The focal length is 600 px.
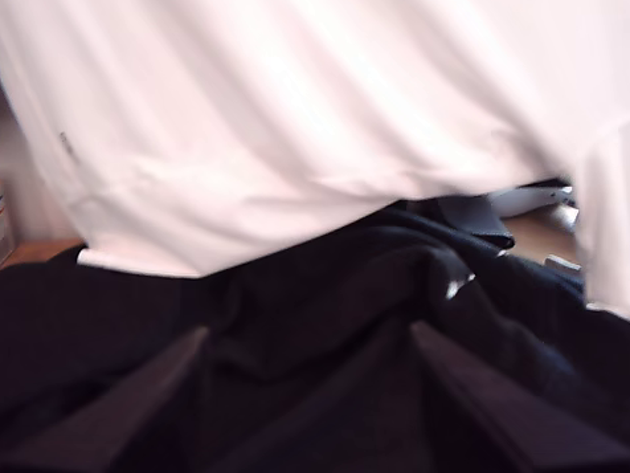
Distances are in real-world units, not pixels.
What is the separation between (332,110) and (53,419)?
0.796 ft

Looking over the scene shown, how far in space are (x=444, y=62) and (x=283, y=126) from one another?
0.331 feet

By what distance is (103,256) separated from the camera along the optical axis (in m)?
0.424

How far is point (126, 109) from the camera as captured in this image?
368mm

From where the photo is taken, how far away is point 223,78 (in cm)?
35.5

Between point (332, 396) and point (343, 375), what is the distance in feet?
0.054

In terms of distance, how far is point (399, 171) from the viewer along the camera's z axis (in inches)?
14.89

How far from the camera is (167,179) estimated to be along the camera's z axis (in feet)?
1.272

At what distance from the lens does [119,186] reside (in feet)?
1.282

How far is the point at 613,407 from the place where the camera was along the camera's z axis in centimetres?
38.8

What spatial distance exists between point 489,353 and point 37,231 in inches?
15.21

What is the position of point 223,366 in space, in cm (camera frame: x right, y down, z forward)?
(-6.1, 8.5, 39.6)

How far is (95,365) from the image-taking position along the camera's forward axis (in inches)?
14.27

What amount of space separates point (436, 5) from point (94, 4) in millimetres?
194

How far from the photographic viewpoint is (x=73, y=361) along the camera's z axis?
362 mm

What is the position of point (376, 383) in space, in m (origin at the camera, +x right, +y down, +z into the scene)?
(0.039, 0.094, 0.392)

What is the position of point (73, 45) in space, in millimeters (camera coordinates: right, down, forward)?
(-145, -114, 348)

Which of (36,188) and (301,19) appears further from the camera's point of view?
(36,188)

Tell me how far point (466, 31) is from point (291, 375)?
9.27 inches
